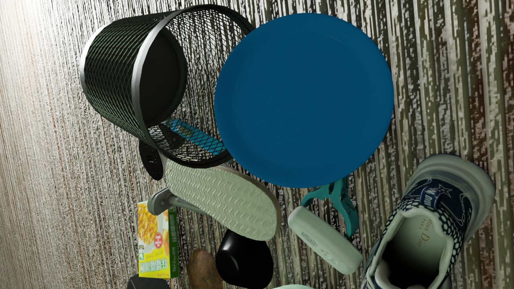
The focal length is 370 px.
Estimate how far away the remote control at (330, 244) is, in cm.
51.1
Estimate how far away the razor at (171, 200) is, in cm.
72.1
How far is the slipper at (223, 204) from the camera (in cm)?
64.8
